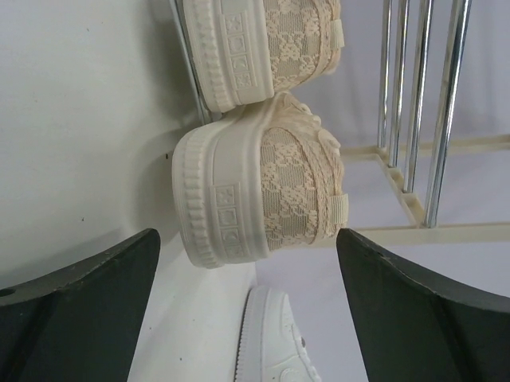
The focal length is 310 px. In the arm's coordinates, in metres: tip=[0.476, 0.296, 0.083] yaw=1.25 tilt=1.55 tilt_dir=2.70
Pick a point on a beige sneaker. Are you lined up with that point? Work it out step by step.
Beige sneaker: pixel (257, 48)
Spot straight below the gripper: (233, 236)
Offset right in the picture ≈ -0.032 m (as if seen from straight overhead; perspective puts the point's pixel right of the landing spot)
Offset up in the picture ≈ 0.101 m
Picture right, in the arm's axes = (cos(yaw), sin(yaw)) = (cos(1.25), sin(1.25)) = (0.315, 0.949)
Picture up, in the arm's axes = (-sin(yaw), cos(yaw)) = (-0.949, 0.315)
Move = offset right × picture right + offset up × picture up = -0.032 × (0.315, 0.949) + 0.101 × (-0.949, 0.315) = (-0.106, 0.001) m
Goal = tip + move = (0.476, 0.296) + (-0.106, 0.001) = (0.370, 0.297) m
Distance to move = √((-0.106)² + 0.001²) = 0.106 m
Lined up (within 0.02 m)? 0.106 ≥ 0.02, so no
